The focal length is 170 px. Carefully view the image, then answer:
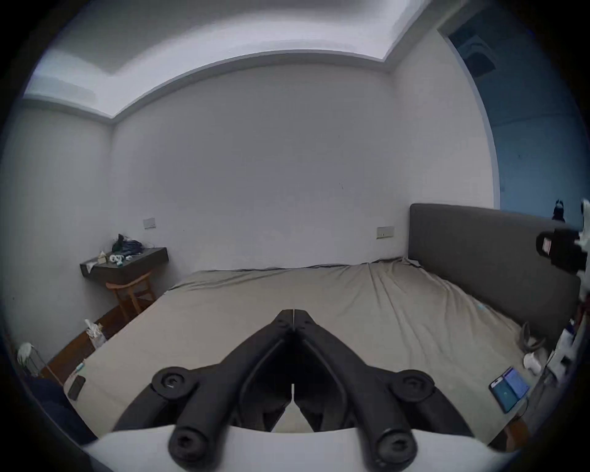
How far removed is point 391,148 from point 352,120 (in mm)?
412

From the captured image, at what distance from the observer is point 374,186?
4.309ft

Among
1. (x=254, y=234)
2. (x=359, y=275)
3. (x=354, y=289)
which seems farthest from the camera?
(x=254, y=234)

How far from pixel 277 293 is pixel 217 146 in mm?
1233

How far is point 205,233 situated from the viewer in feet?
4.493

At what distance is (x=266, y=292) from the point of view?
105.2 cm

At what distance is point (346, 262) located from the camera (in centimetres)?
143.6

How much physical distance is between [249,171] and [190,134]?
0.700 metres

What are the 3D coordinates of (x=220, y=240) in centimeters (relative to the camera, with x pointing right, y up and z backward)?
(-63.1, -2.8, -138.2)

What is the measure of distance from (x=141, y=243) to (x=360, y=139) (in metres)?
2.299

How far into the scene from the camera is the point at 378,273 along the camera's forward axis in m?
1.192

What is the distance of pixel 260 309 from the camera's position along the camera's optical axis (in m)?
0.859

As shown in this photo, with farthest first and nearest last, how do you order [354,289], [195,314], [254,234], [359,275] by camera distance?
1. [254,234]
2. [359,275]
3. [354,289]
4. [195,314]

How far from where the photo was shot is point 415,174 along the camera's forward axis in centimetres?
123.9

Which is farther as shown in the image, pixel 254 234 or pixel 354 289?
pixel 254 234

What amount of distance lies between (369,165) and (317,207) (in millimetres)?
569

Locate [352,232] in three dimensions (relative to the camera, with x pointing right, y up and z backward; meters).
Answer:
(0.465, 0.035, -1.385)

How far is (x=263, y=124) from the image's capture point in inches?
47.44

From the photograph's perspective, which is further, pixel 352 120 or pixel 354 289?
pixel 352 120

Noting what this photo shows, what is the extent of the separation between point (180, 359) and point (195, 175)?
1.337 m

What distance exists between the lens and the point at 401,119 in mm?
1185

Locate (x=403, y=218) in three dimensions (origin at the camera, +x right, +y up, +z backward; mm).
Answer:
(967, 159, -1366)
